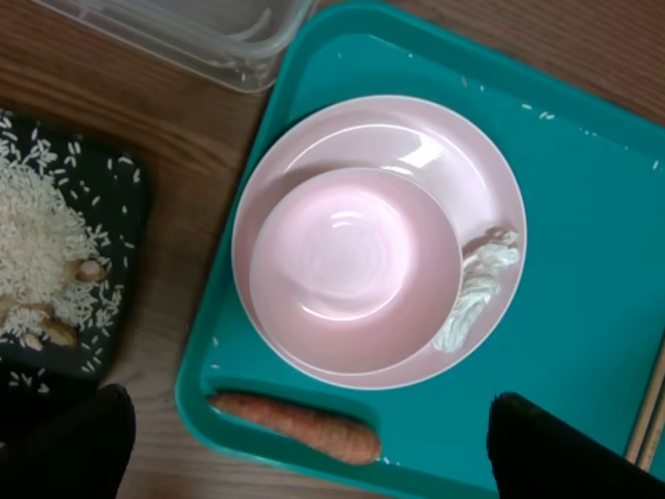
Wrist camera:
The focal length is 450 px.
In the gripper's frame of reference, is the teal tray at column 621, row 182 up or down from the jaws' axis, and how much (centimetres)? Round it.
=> Move the gripper 2 cm down.
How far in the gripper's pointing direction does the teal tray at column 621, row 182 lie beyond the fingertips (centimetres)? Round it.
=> About 23 cm along the axis.
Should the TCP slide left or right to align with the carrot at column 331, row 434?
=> It's right for the carrot at column 331, row 434.
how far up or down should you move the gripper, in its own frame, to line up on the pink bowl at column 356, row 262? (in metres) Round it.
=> It's 0.06 m down in the gripper's frame.
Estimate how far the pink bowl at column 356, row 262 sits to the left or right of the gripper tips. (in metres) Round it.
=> 0.03 m right or so.
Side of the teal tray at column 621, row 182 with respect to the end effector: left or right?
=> My answer: right.
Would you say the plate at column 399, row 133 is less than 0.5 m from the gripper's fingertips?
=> yes
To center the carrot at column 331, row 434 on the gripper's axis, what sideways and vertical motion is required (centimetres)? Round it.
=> It's 1 cm right and 17 cm down in the gripper's frame.
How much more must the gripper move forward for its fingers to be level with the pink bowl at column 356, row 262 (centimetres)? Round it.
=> The pink bowl at column 356, row 262: 19 cm.
